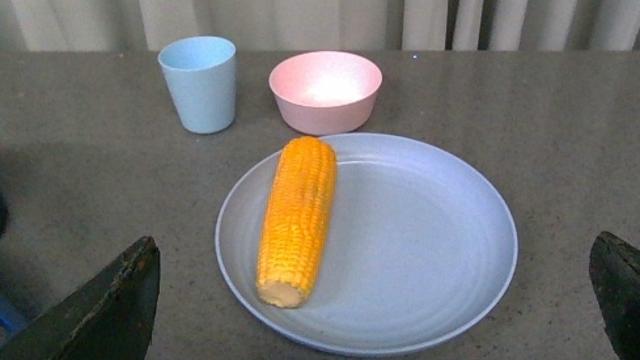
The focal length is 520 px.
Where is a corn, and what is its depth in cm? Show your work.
Pixel: (296, 223)
Endpoints: (266, 216), (326, 228)
Apparent span = √((326 − 266)² + (228 − 216)²) = 61 px
Physical span ≈ 4.5 cm
Distance from the camera = focal length × physical span / apparent span = 520 × 4.5 / 61 = 38.4 cm
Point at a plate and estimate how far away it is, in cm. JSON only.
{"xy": [418, 263], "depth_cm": 39.2}
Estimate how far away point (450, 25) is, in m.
0.707
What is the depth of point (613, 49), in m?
0.711
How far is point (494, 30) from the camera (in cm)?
69.8
